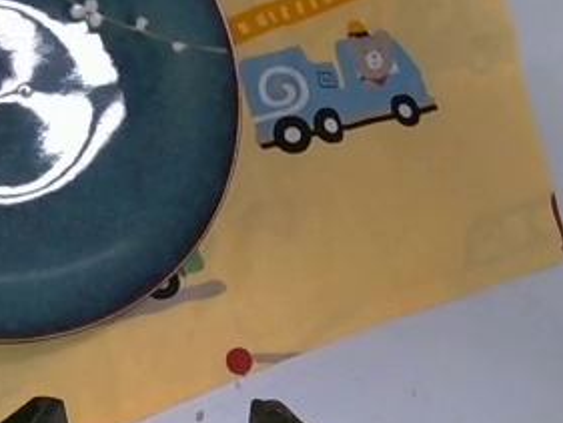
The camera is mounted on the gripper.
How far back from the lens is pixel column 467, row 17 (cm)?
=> around 47.6 cm
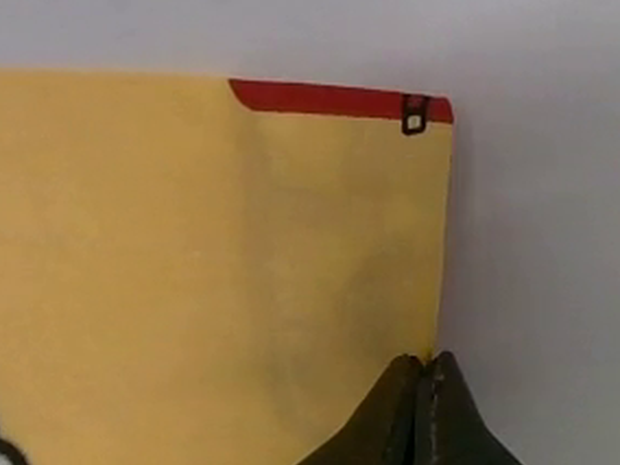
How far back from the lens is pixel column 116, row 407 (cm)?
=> around 17.7 cm
